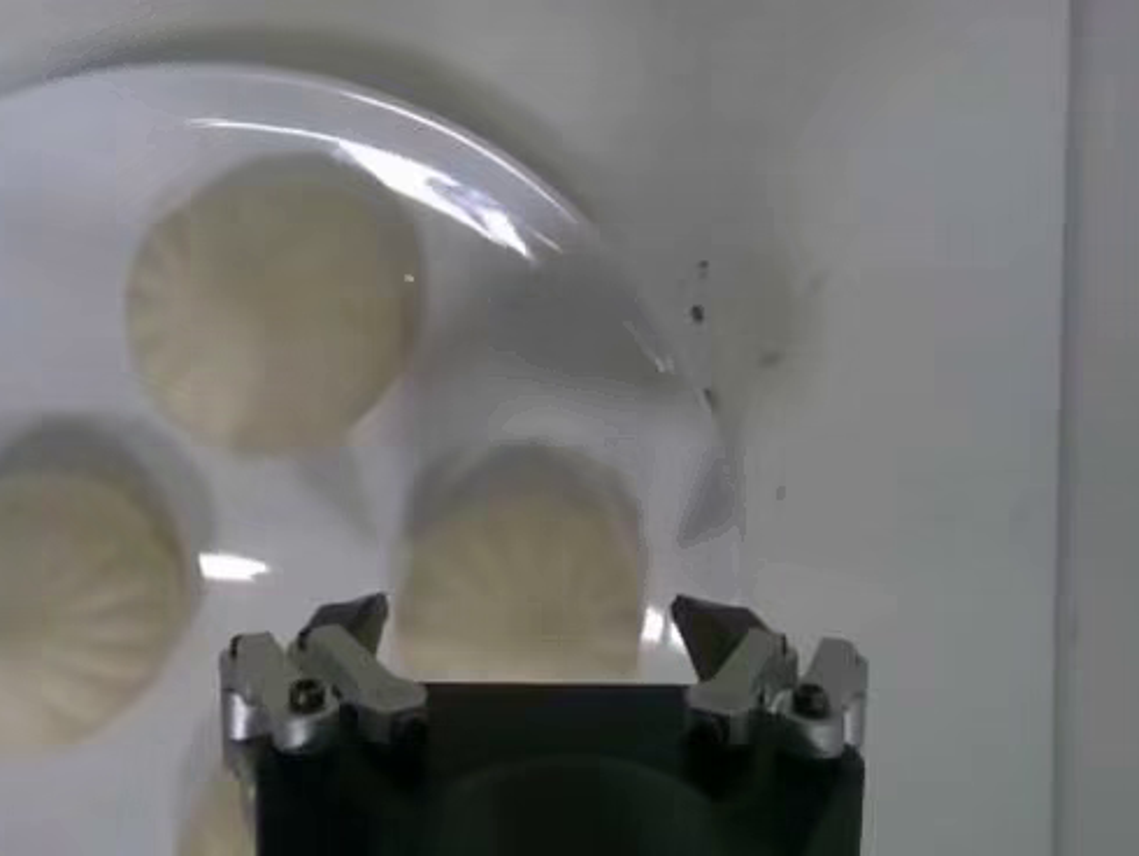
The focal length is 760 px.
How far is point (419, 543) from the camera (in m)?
0.25
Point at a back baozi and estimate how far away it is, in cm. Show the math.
Position in the image: (519, 571)
Edges: (400, 586), (642, 586)
Size in pixels = 642 - 400 = 242 px
Physical size: about 8.3 cm
Depth = focal length * physical size / size in pixels = 760 * 8.3 / 242 = 26.1 cm
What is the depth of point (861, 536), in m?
0.28
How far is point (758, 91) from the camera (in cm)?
26.5
